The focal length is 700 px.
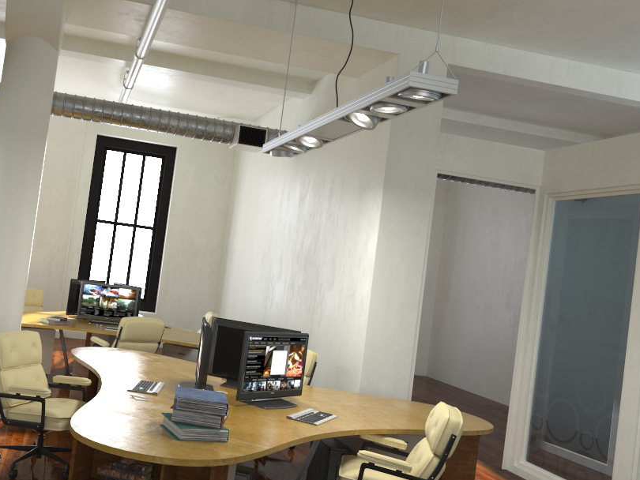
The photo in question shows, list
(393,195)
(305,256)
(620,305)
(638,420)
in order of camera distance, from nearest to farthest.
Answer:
(638,420) → (620,305) → (393,195) → (305,256)

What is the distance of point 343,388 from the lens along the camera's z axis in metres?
7.61

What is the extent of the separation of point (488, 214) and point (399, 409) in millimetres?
8544

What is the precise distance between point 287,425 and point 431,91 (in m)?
2.32

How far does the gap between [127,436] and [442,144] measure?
4942 millimetres

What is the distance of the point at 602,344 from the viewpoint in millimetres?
7020

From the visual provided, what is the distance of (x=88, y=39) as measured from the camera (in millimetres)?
8701

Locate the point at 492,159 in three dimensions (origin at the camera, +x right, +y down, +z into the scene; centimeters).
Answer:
(178, -85, 781)

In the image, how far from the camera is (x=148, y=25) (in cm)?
681

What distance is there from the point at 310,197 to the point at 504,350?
18.2ft

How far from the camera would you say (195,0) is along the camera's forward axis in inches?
263

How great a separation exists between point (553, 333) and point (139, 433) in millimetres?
5028

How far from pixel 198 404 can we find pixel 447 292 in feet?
37.8

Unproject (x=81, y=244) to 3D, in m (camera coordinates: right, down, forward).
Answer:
(-4.51, 0.08, 12.82)

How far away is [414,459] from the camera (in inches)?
190

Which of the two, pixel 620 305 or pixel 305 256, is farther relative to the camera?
pixel 305 256

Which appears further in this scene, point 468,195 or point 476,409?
point 468,195

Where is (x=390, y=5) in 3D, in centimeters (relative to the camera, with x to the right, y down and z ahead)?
(66, -226, 695)

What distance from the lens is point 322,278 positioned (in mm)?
8590

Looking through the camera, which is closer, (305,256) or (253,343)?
(253,343)

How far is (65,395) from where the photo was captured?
778cm

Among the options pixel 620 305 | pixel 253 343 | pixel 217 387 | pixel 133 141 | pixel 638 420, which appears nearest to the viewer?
pixel 253 343

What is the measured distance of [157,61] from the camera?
9.18 metres
